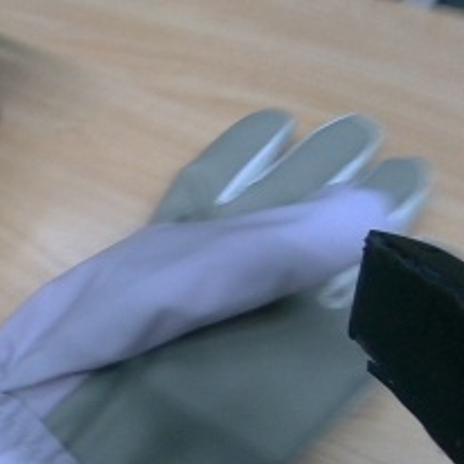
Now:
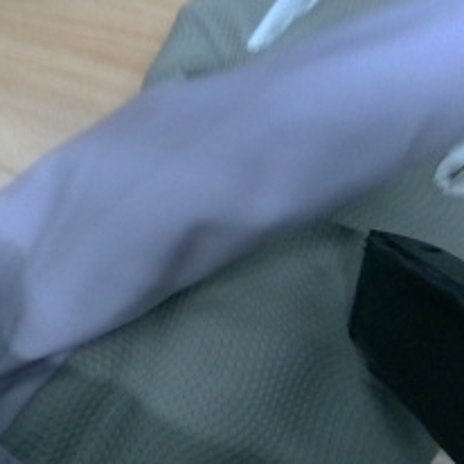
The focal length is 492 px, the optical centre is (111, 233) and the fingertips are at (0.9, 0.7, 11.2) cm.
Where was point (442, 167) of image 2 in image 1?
[325, 290]
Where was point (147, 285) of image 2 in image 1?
[134, 339]
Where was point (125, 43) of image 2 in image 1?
[143, 181]
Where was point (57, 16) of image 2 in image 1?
[100, 157]
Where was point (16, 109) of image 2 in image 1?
[67, 220]
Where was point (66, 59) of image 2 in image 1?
[103, 188]
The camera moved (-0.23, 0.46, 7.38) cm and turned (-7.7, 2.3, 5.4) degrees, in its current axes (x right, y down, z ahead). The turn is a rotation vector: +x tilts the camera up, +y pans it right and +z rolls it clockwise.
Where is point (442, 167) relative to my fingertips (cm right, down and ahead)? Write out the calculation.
Match in image 1: (325, 290)
Lens distortion: small
With the camera's turn undone = (325, 290) rotated by (7.7, -2.3, -5.4) degrees = (302, 204)
Shift in x = 302 - 442 = -140 px
Pixels from centre = 302 - 111 = 191 px
Depth = (focal length * move right - pixels from centre * move ahead) / shift = (492 * (-0.23) - 191 * 7.38) / (-140) = (-113.16 - 1409.58) / (-140) = -1522.74 / (-140) = 10.9 cm
Right of the camera = (x - centre x) * depth / focal length = (442 - 111) * 10.9 / 492 = 7.3 cm
Down from the camera = (y - centre y) * depth / focal length = (167 - 233) * 10.9 / 492 = -1.5 cm
Offset = (right, down, depth) - fingertips = (7.3, -1.5, 10.9) - (0.9, 0.7, 11.2) = (6.4, -2.2, -0.3) cm
Would closing now pinch that exact spot? no
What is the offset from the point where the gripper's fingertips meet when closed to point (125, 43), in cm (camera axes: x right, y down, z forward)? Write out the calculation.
Match in image 1: (143, 181)
Lens distortion: small
With the camera's turn undone = (143, 181) rotated by (7.7, -2.3, -5.4) degrees = (115, 111)
Shift in y = 111 - 43 = 68 px
Pixels from centre = 111 - 233 = -122 px
Depth = (focal length * move down - pixels from centre * move ahead) / shift = (492 * 0.46 - (-122) * 7.38) / 68 = (226.32 - (-900.36)) / 68 = 1126.68 / 68 = 16.6 cm
Right of the camera = (x - centre x) * depth / focal length = (125 - 111) * 16.6 / 492 = 0.5 cm
Down from the camera = (y - centre y) * depth / focal length = (43 - 233) * 16.6 / 492 = -6.4 cm
Offset = (right, down, depth) - fingertips = (0.5, -6.4, 16.6) - (0.9, 0.7, 11.2) = (-0.4, -7.1, 5.4) cm
Would closing now pinch that exact spot? no
